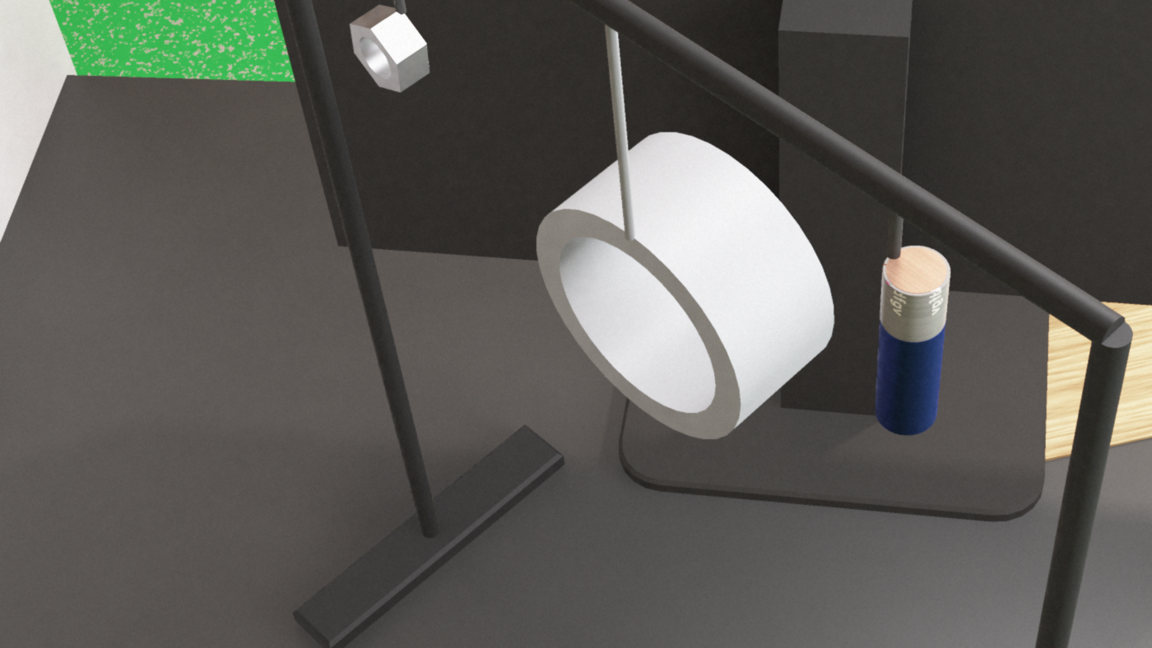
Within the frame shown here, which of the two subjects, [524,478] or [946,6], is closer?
[946,6]

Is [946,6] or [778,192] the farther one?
[778,192]

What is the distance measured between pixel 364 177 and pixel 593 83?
0.144 meters

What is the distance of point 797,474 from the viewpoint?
41.28 inches

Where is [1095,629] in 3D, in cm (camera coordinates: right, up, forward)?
(25.3, -14.9, 99.1)

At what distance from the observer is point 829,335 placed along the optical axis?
2.344 ft

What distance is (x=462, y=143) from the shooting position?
0.995m

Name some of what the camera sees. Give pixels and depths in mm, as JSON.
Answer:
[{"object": "nut", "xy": [390, 48], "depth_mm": 698}]

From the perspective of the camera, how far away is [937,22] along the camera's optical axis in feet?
2.900

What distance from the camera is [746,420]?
1072 millimetres

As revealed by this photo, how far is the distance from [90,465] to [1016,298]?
0.512m

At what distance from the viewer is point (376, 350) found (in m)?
0.924

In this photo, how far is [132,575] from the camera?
105.7 centimetres

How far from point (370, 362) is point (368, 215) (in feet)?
0.374

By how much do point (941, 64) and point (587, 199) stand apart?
0.890 ft

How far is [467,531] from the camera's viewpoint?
104.4cm

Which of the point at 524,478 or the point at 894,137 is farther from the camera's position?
the point at 524,478

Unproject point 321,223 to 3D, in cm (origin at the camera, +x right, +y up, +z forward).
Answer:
(-15.1, 6.0, 120.3)
